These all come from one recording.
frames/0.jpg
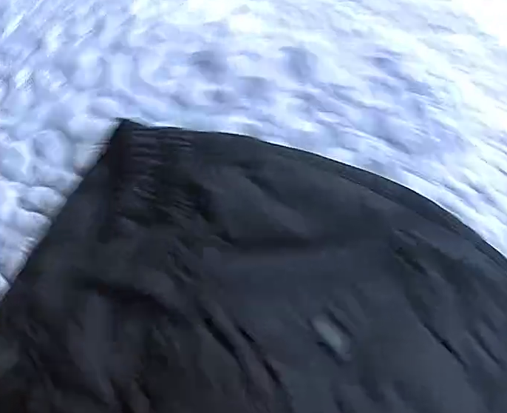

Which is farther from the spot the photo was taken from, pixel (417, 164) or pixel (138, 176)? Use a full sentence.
Of the pair pixel (417, 164) and pixel (138, 176), the one farther out is pixel (417, 164).
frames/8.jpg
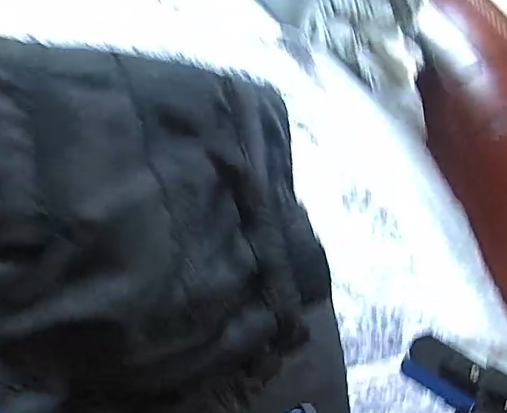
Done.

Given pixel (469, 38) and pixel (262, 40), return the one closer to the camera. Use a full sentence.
Pixel (469, 38) and pixel (262, 40) differ in depth, and the closer of them is pixel (262, 40).
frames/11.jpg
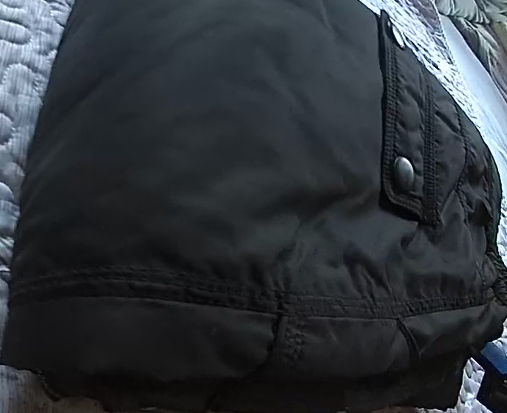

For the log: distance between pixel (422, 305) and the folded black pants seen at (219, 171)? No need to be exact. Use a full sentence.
The estimated distance from the folded black pants seen at (219, 171) to pixel (422, 305) is 5 inches.
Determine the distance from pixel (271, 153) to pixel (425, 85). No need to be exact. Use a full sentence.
The vector from pixel (271, 153) to pixel (425, 85) has a length of 6 inches.
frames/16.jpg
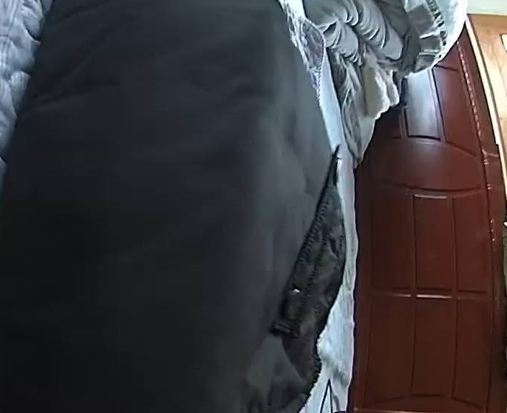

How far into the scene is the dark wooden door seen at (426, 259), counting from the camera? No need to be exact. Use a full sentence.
Relative to the camera, the dark wooden door seen at (426, 259) sits at a depth of 61 inches.
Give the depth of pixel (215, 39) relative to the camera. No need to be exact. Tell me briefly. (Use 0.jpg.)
The photo places pixel (215, 39) at a depth of 12 inches.
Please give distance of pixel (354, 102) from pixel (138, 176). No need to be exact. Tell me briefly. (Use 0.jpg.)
distance from pixel (354, 102) to pixel (138, 176) is roughly 7 inches
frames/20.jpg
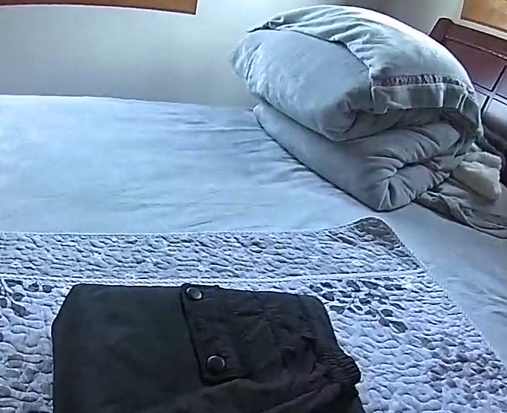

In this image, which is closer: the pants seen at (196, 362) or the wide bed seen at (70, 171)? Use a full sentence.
Of the wide bed seen at (70, 171) and the pants seen at (196, 362), the one nearer the lens is the pants.
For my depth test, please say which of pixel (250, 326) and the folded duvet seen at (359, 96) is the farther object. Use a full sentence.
As for pixel (250, 326) and the folded duvet seen at (359, 96), the farther away is the folded duvet seen at (359, 96).
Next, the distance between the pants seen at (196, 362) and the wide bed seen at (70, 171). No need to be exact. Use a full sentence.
A string stretched from the pants seen at (196, 362) to the wide bed seen at (70, 171) would measure 28 inches.
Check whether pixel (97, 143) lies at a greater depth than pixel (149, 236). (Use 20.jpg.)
Yes.
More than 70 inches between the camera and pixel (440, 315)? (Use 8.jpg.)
No.
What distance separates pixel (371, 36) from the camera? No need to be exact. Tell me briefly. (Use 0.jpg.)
Pixel (371, 36) lies at roughly 14 inches from the camera.
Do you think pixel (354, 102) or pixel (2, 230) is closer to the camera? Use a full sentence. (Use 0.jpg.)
Of pixel (354, 102) and pixel (2, 230), the shallower in depth is pixel (2, 230).
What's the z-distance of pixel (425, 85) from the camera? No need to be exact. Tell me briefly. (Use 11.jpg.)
The depth of pixel (425, 85) is 10 inches.
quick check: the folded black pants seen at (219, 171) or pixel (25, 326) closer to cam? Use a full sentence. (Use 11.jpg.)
Of pixel (25, 326) and the folded black pants seen at (219, 171), the one nearer the lens is pixel (25, 326).
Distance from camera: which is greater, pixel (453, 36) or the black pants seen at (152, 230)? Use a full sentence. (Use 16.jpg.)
As for pixel (453, 36) and the black pants seen at (152, 230), the farther away is pixel (453, 36).
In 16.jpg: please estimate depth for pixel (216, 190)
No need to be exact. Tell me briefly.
The range from the camera to pixel (216, 190) is 6 inches.
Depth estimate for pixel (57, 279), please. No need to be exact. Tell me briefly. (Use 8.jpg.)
Pixel (57, 279) has a depth from the camera of 7 inches.
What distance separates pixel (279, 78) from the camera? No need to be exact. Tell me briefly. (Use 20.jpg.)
From the lens, pixel (279, 78) is about 54 inches away.
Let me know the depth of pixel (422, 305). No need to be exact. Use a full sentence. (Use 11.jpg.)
The distance between the camera and pixel (422, 305) comes out to 8 inches.
